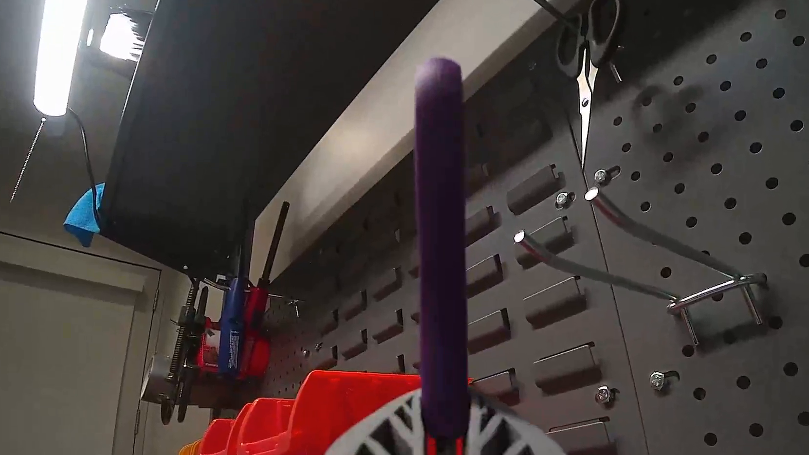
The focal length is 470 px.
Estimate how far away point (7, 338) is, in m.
1.882
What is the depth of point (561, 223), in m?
0.359
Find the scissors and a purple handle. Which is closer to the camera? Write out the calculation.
Scissors: pixel (584, 49), depth ≈ 31.0 cm
Purple handle: pixel (437, 86), depth ≈ 9.5 cm
Compare the depths: 9.5 < 31.0
Answer: purple handle
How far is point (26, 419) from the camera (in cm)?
182.2
